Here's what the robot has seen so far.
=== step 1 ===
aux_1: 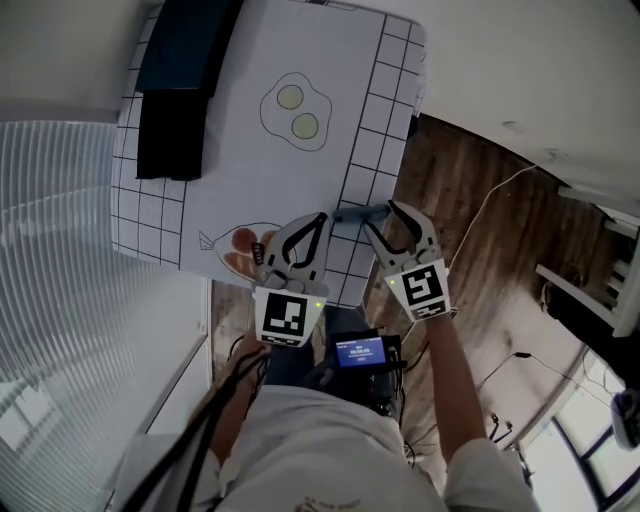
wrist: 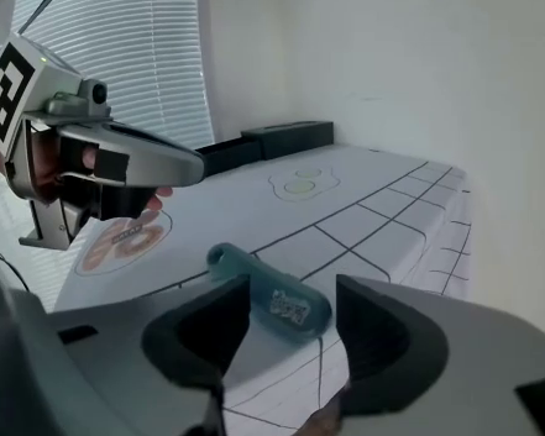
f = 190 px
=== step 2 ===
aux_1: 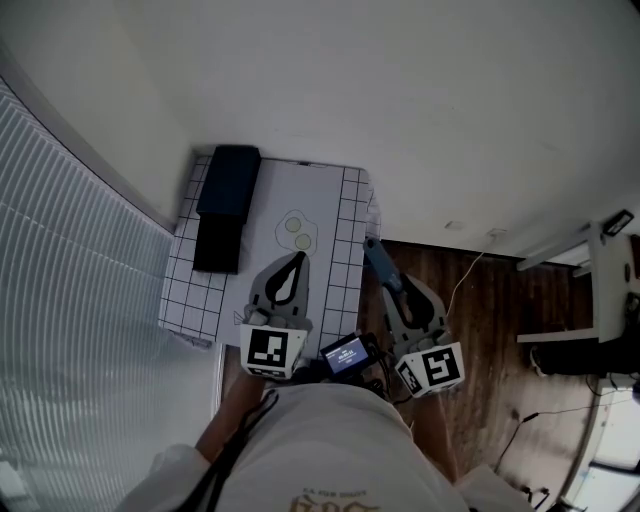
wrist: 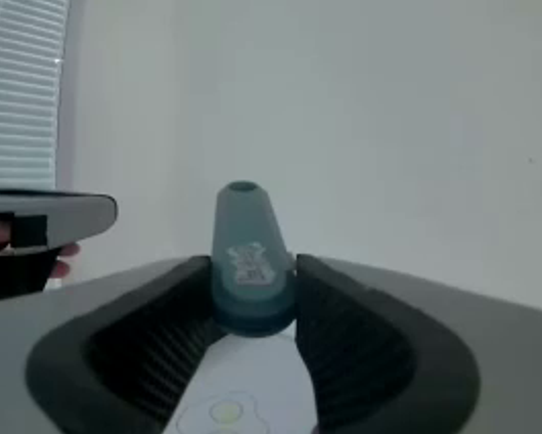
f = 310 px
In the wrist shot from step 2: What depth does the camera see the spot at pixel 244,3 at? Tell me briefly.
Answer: Around 0.55m.
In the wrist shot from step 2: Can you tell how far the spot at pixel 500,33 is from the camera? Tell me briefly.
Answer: Estimated at 0.32m.
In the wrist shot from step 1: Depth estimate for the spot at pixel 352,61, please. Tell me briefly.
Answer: Estimated at 0.33m.
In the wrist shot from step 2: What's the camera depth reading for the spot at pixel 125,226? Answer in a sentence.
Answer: I'd estimate 0.70m.
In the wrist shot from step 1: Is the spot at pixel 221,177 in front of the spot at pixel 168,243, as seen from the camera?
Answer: No
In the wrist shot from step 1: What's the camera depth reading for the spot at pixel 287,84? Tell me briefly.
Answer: About 0.57m from the camera.
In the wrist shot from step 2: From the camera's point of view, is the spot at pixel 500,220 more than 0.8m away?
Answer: No
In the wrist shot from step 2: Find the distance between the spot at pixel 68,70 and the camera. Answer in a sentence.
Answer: The depth is 0.54m.
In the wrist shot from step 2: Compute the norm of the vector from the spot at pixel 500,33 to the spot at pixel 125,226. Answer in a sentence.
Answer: I get 0.81m.
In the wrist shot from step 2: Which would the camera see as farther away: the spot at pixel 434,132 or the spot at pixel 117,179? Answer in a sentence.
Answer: The spot at pixel 117,179 is further.
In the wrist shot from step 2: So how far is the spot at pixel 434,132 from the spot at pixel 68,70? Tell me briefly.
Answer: Around 0.72m, point to point.
